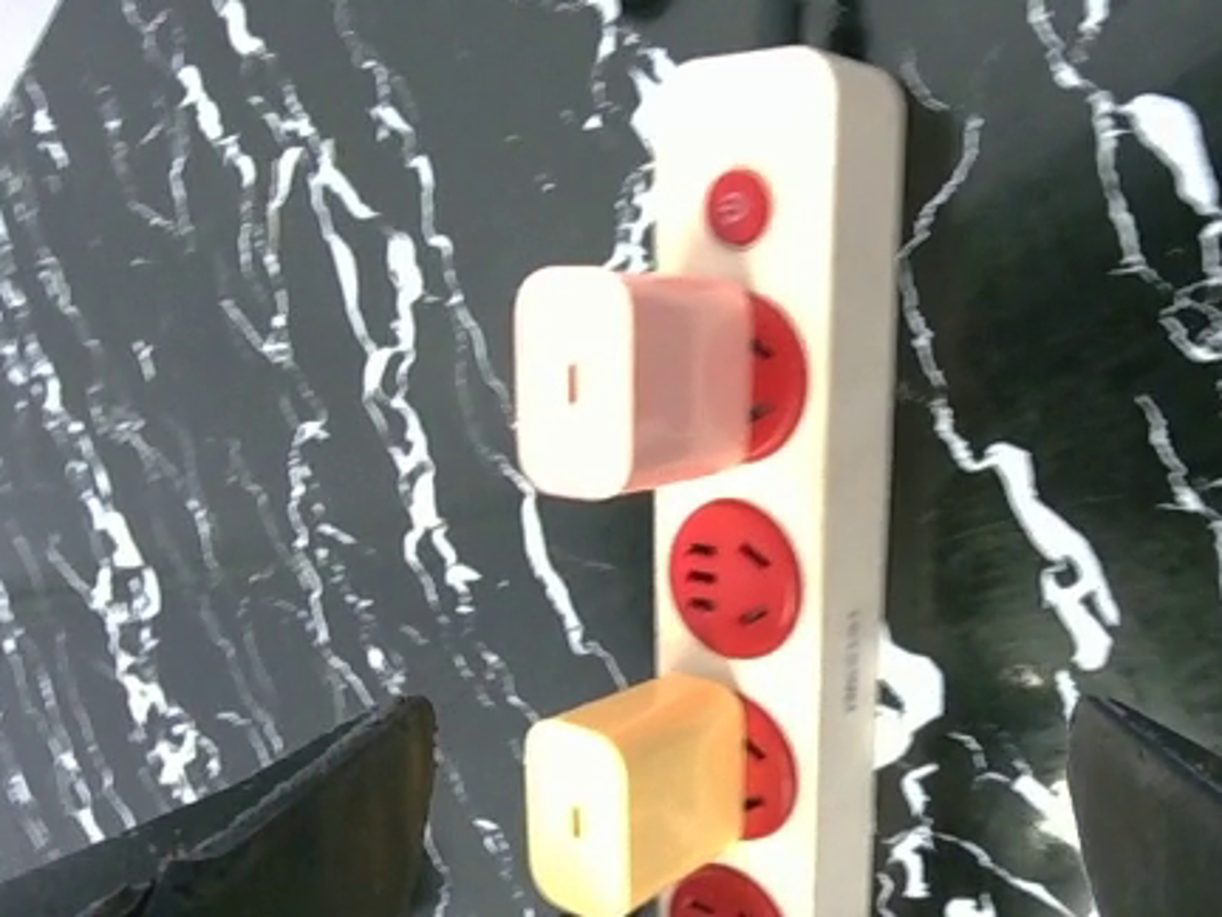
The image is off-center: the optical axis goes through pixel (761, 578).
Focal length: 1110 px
Q: xyz of the long beige socket strip relative to the camera, in millimetres, axes x forward, y right, z down.
A: [218, 7, -92]
